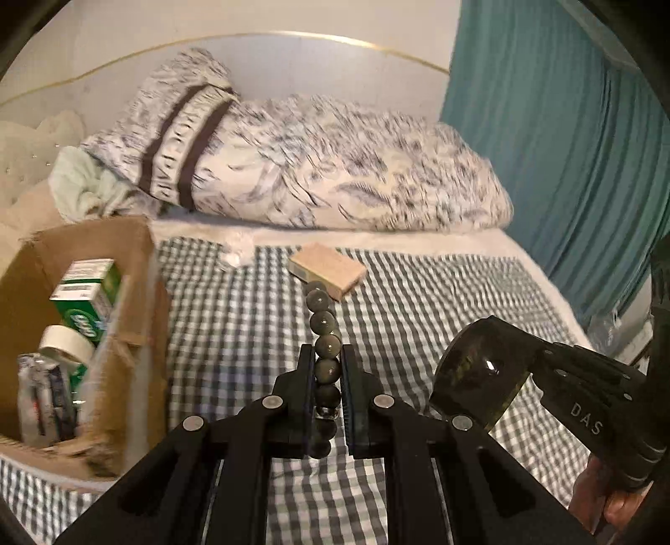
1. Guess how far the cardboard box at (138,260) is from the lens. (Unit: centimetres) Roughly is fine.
Around 18 cm
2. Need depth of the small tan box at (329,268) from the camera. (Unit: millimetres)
Around 395 mm
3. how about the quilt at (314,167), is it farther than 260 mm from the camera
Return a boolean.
True
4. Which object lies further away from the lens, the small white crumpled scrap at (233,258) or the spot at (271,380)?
The small white crumpled scrap at (233,258)
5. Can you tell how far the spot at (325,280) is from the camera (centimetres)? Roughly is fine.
Around 38 cm
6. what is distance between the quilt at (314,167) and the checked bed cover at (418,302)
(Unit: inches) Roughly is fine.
Around 13 in
